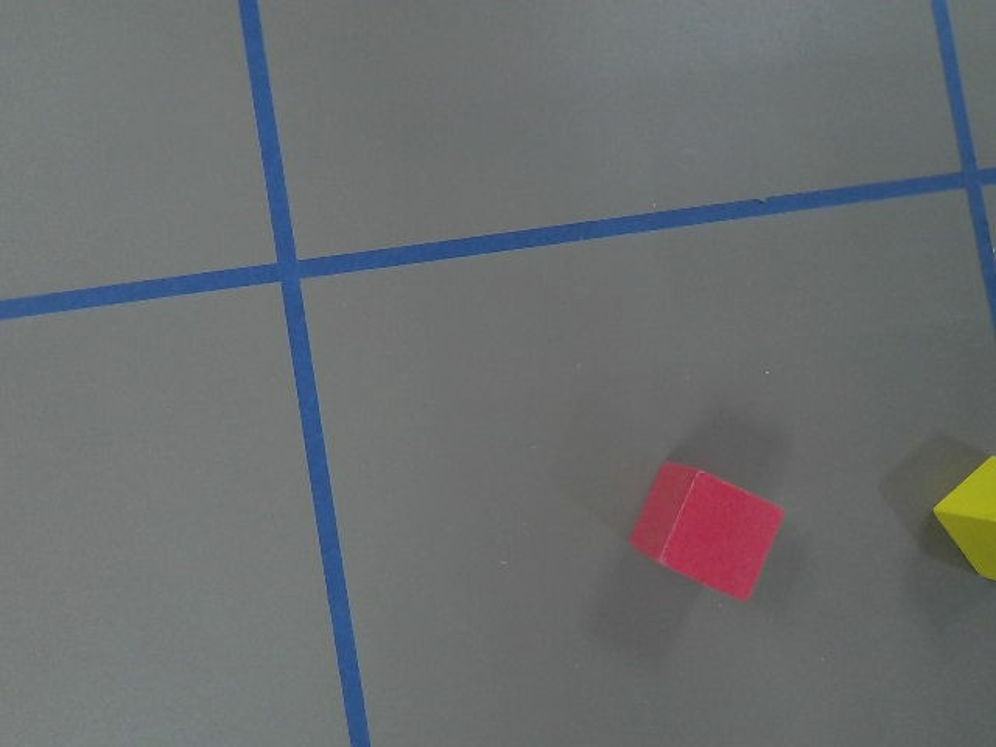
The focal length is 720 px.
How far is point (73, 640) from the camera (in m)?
0.365
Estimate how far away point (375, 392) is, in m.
0.386
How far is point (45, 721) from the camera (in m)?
0.361
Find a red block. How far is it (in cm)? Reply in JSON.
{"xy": [704, 528], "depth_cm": 35.0}
